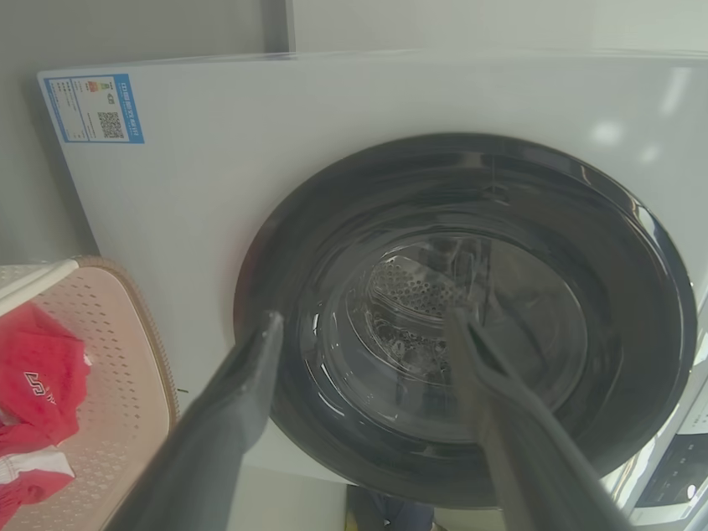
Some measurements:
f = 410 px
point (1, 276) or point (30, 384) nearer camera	point (1, 276)
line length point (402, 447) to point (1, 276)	43.5 cm
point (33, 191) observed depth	47.7 cm
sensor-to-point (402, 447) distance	48.2 cm
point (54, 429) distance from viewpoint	41.5 cm
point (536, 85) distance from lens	33.2 cm
